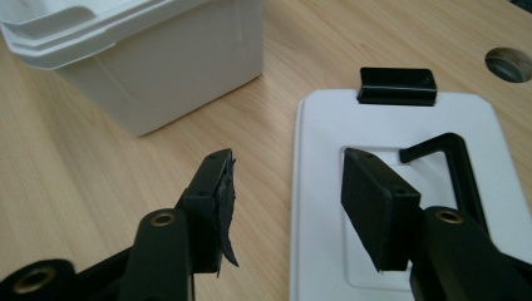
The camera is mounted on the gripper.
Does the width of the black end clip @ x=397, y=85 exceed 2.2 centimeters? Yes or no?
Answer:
yes
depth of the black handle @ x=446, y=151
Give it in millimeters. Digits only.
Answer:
194
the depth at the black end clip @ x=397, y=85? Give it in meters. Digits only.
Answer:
0.241
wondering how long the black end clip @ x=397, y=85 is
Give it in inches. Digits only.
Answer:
2.5
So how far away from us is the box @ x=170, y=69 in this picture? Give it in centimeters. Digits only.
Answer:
22.0
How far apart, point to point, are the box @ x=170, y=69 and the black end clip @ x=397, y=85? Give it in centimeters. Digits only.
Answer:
19.5
